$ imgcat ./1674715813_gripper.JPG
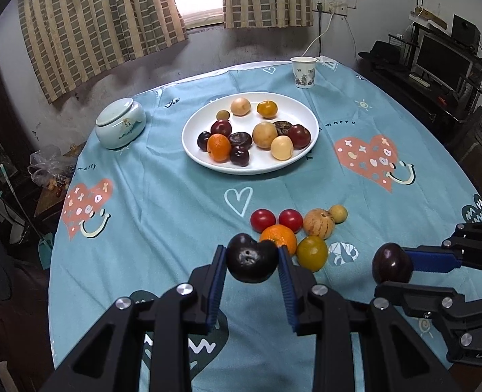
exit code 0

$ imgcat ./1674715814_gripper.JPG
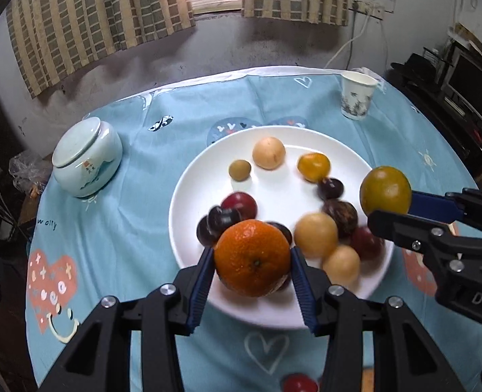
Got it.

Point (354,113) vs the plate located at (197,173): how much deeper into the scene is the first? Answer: Around 3.0 inches, I think.
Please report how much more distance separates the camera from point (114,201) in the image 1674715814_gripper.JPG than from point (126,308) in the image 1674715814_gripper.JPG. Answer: 7.7 inches more distance.
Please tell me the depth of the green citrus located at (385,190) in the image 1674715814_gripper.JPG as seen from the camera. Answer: That's 4.0 inches.
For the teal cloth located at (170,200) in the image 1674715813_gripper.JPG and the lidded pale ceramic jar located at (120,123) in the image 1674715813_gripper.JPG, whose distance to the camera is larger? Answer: The lidded pale ceramic jar.
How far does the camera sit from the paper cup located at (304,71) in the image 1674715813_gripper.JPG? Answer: Approximately 18.0 inches.
